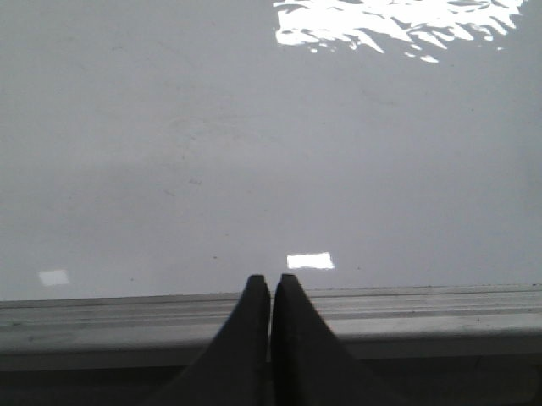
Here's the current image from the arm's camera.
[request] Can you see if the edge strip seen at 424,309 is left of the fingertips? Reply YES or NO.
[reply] NO
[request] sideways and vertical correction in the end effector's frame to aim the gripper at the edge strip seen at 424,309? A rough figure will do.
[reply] 6 cm to the right, then 4 cm down
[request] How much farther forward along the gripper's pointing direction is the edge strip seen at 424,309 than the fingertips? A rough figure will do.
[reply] 5 cm
